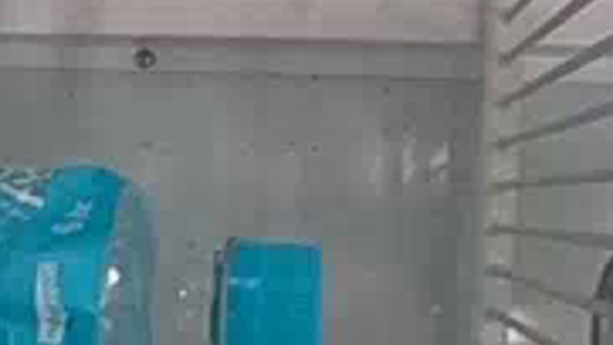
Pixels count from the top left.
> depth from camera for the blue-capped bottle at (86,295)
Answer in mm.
around 140 mm
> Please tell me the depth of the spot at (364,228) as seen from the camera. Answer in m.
around 0.32 m
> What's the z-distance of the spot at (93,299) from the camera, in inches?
around 6 in
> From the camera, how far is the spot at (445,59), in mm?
around 320 mm
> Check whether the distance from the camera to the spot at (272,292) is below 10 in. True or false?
true
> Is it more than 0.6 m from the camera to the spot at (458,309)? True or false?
false
